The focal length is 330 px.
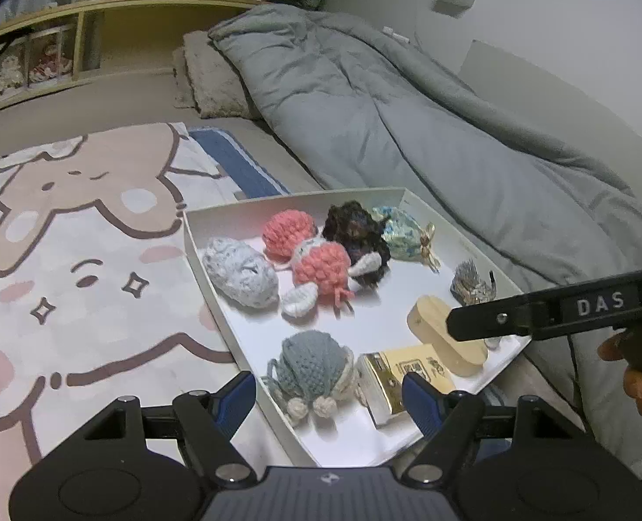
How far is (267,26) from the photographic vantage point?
2.201ft

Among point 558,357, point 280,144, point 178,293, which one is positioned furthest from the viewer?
point 280,144

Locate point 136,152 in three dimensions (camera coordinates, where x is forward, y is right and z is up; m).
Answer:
(0.450, -0.299, 0.185)

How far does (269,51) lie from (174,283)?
646 millimetres

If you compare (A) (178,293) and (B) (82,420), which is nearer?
(B) (82,420)

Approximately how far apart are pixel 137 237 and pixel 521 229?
1.503ft

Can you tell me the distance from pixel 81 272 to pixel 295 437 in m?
0.266

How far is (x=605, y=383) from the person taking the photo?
25.6 centimetres

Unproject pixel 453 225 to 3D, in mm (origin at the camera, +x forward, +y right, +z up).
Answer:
(424, 182, 52)

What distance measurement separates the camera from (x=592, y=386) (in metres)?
0.267

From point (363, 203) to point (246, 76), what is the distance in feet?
1.609

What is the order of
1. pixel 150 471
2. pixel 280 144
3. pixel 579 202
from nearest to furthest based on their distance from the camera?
pixel 150 471 < pixel 579 202 < pixel 280 144

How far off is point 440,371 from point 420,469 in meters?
0.212

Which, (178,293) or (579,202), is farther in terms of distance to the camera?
(579,202)

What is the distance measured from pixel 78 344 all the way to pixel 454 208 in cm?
46.1

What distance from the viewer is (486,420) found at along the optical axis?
0.083m

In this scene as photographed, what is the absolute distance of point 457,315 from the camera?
0.156 metres

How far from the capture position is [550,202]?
39.1 centimetres

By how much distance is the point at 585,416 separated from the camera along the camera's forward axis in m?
0.279

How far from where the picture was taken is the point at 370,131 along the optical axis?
1.746 ft

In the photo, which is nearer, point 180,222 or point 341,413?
point 341,413

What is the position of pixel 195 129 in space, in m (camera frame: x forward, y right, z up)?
(0.590, -0.251, 0.272)

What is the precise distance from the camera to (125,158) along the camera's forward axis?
436mm
